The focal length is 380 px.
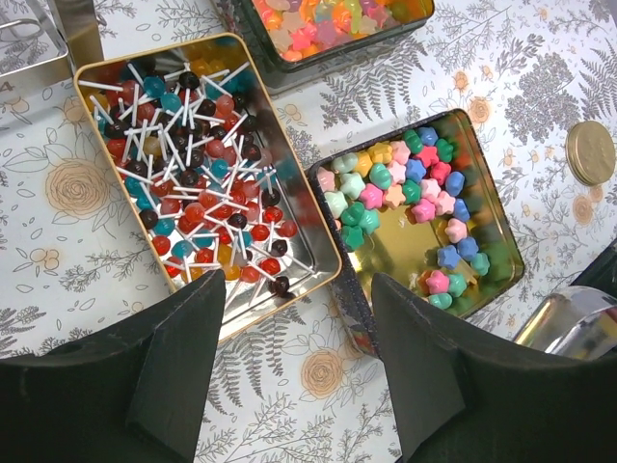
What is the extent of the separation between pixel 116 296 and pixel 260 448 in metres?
0.16

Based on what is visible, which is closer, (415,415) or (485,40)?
(415,415)

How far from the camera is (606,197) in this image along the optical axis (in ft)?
1.65

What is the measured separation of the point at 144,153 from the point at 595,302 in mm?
317

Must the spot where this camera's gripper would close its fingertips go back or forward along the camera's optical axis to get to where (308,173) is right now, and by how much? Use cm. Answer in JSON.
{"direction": "forward", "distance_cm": 13.2}

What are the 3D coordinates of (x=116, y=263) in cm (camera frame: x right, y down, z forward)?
(-13.1, 2.0, 26.7)

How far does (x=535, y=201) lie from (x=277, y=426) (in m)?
0.38

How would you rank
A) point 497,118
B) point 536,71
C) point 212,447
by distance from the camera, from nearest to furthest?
point 212,447 → point 497,118 → point 536,71

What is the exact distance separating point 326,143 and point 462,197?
15.1cm

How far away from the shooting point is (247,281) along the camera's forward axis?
293 mm

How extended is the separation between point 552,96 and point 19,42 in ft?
1.83

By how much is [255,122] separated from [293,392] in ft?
0.72

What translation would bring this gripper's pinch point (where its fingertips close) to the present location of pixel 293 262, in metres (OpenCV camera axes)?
(-0.005, 0.005, 0.168)

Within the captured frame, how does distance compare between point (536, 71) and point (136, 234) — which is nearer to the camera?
point (136, 234)

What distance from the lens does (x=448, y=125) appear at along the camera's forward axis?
1.165ft

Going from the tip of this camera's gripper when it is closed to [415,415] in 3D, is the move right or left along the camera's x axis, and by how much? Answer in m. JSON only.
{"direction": "right", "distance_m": 0.030}

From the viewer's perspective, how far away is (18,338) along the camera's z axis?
241 millimetres

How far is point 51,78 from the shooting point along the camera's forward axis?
0.23 meters

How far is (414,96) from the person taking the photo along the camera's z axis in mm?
384

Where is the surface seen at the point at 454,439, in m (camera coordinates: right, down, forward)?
(0.029, 0.039, 0.072)

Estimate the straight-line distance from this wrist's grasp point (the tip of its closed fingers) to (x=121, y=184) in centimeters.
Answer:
14.1

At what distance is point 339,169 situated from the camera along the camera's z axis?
32.2 centimetres

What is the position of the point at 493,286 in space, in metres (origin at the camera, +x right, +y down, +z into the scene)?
(0.186, 0.050, 0.363)

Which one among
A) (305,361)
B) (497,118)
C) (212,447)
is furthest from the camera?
(497,118)

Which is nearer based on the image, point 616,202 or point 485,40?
point 485,40

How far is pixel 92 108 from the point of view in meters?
0.25

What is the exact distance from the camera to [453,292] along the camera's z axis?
36.3 centimetres
